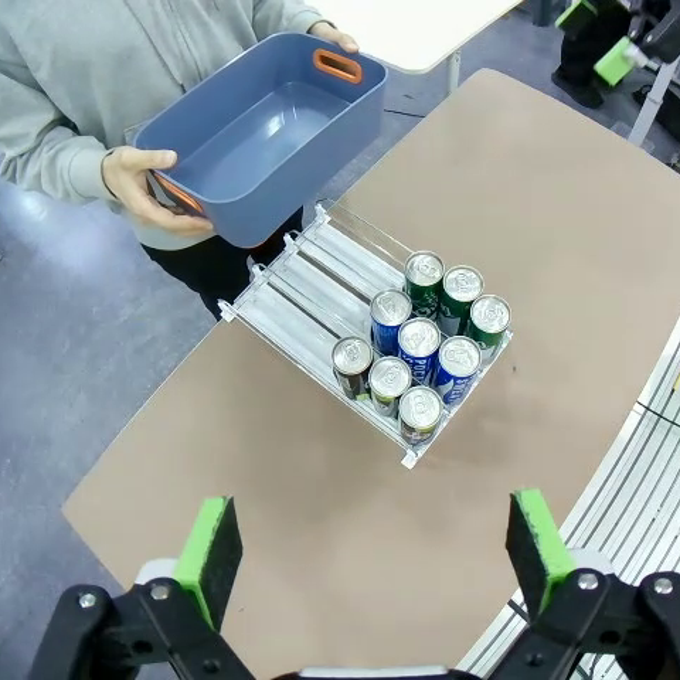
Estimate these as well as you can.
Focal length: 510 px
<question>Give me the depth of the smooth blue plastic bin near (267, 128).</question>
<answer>656 millimeters</answer>
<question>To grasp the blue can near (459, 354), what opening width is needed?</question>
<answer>46 millimeters</answer>
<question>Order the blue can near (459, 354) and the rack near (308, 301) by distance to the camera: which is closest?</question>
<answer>the blue can</answer>
